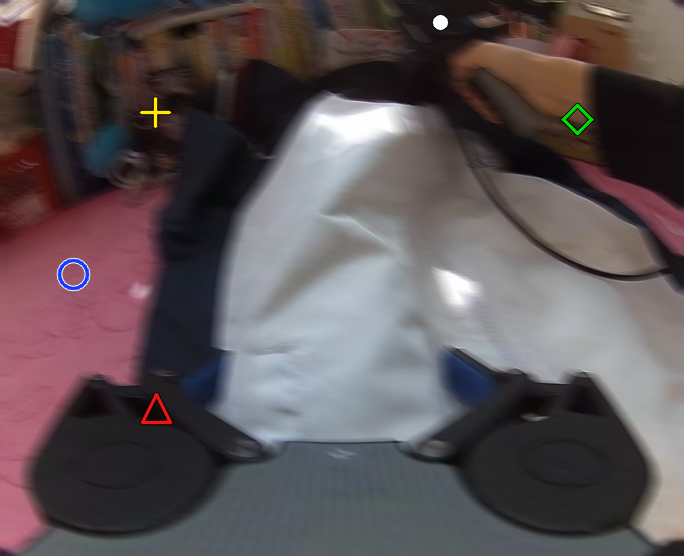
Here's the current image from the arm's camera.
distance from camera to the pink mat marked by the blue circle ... 22.8 cm
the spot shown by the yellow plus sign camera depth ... 35.9 cm
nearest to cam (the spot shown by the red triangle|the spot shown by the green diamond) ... The spot shown by the red triangle
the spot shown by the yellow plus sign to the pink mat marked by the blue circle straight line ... 26.9 cm
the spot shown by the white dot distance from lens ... 20.1 cm
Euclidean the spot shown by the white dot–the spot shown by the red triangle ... 31.9 cm
